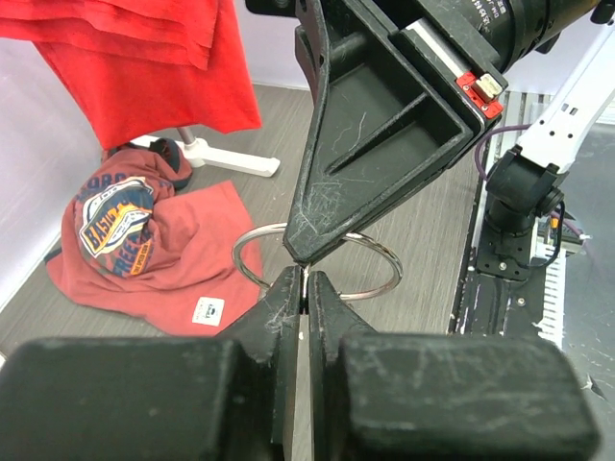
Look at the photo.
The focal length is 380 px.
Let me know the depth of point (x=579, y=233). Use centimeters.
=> Around 55.1 centimeters.
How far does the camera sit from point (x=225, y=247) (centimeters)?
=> Around 60.4 centimeters.
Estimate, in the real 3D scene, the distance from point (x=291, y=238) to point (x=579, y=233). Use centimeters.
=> Around 57.8 centimeters.
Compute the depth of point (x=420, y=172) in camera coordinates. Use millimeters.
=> Around 139 millimeters.
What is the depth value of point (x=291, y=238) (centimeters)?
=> Around 14.2 centimeters.
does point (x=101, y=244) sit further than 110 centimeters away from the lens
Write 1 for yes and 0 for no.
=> 0
